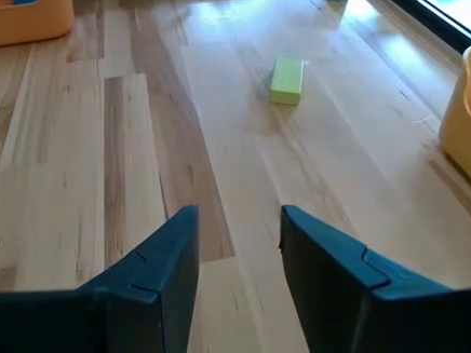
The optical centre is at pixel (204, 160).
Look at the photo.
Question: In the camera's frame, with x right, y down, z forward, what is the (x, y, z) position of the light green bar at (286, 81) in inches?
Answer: [3.0, -3.0, 13.6]

